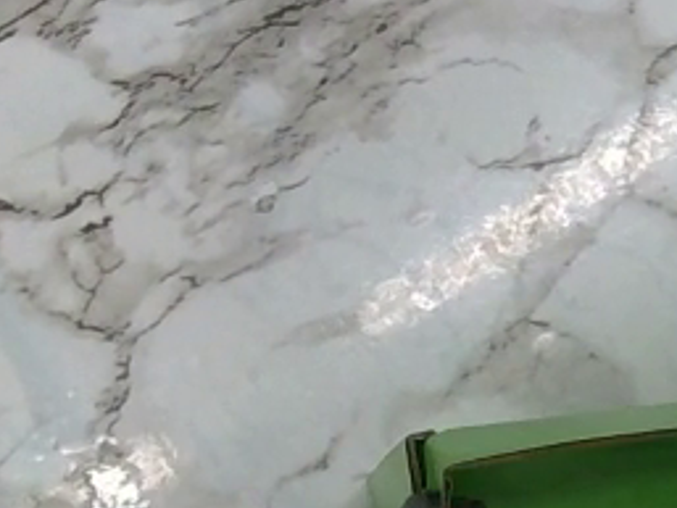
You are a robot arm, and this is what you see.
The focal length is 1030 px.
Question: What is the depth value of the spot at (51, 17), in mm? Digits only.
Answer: 253

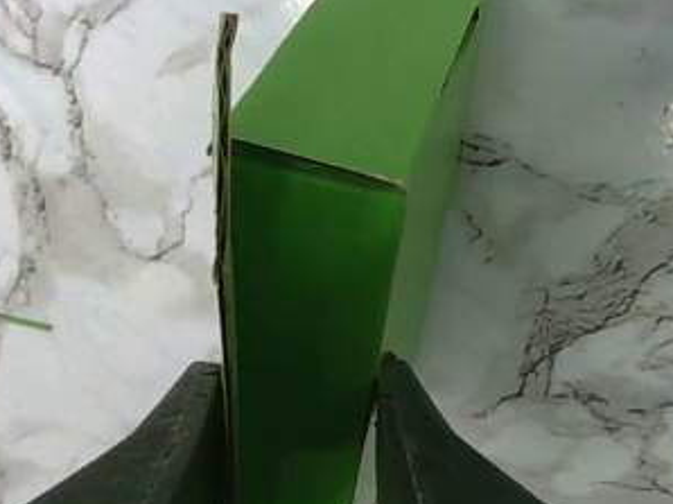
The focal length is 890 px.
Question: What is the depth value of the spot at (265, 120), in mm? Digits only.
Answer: 120

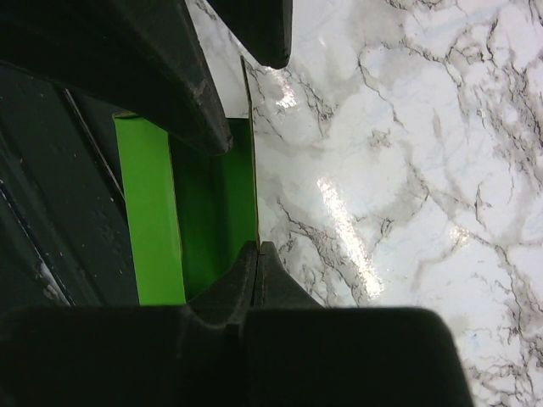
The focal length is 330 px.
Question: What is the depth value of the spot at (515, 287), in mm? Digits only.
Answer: 252

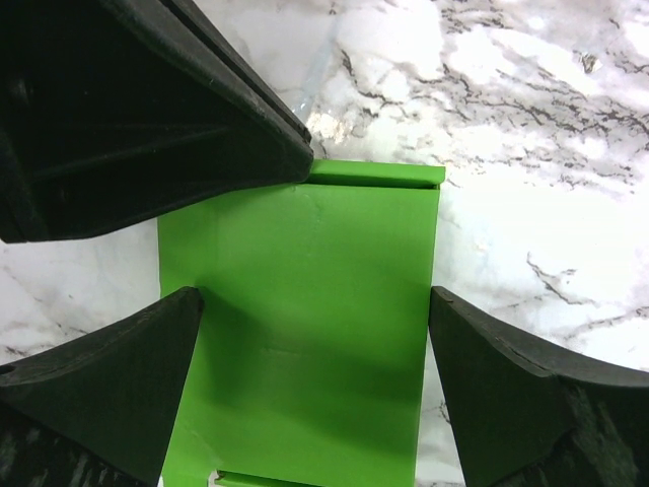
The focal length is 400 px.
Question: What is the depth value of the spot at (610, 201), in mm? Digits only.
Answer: 156

